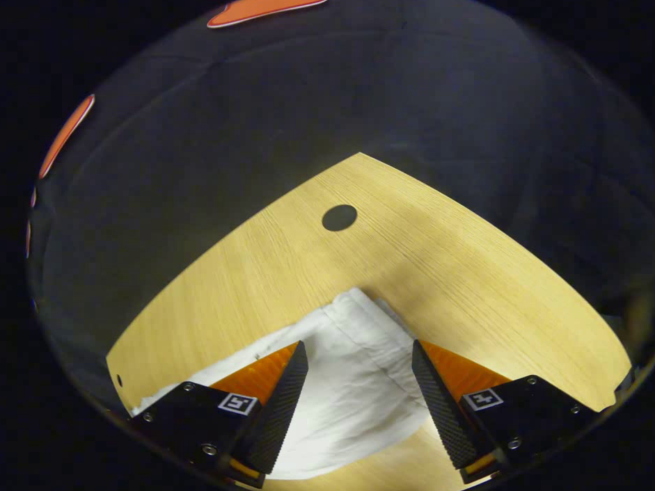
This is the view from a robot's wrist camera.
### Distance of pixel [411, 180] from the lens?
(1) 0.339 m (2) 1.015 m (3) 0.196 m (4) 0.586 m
1

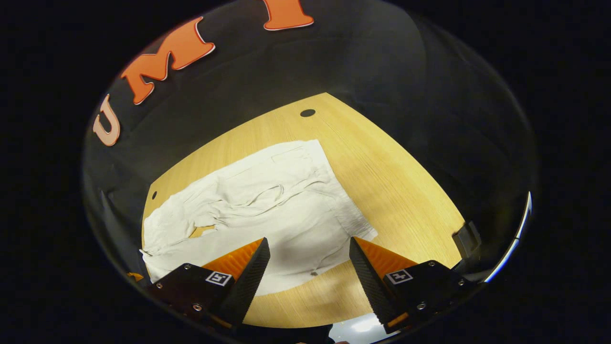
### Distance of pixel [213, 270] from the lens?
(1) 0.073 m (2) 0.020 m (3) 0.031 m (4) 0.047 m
1

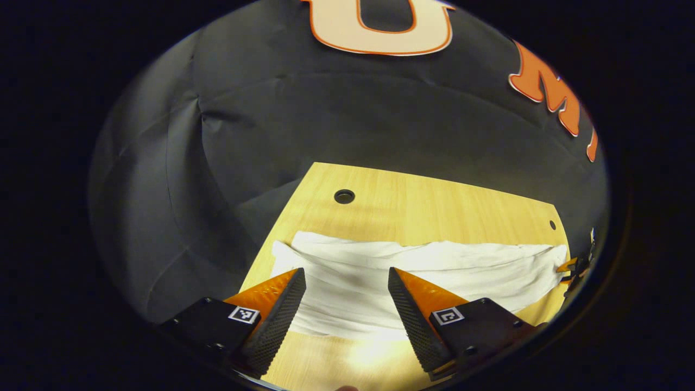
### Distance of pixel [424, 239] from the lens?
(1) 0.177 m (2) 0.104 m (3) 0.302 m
3

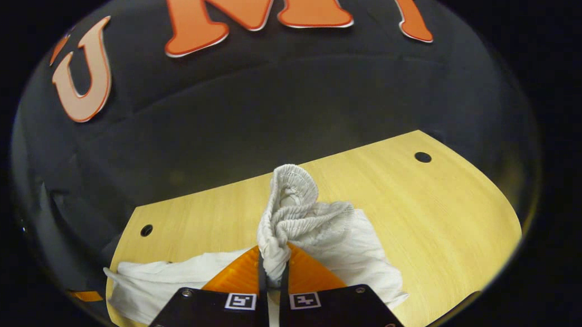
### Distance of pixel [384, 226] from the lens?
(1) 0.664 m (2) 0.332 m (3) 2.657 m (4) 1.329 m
2

